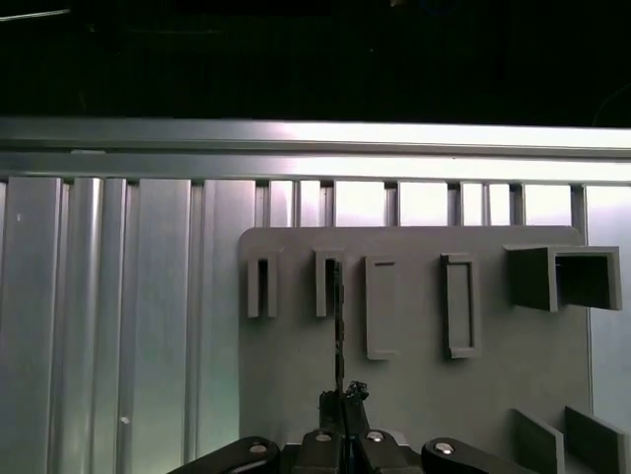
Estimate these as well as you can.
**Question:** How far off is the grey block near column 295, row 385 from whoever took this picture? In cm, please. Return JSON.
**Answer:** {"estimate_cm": 22.8}

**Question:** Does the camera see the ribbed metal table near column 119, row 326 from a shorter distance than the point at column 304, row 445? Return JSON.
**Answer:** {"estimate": false}

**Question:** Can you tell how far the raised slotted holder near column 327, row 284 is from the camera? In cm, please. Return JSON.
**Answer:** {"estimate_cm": 22.5}

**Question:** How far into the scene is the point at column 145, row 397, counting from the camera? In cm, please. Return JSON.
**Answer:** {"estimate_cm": 23.0}

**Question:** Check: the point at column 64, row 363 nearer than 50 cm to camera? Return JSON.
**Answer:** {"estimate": true}

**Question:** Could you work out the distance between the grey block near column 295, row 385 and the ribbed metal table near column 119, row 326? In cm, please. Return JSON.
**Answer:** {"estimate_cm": 11.0}

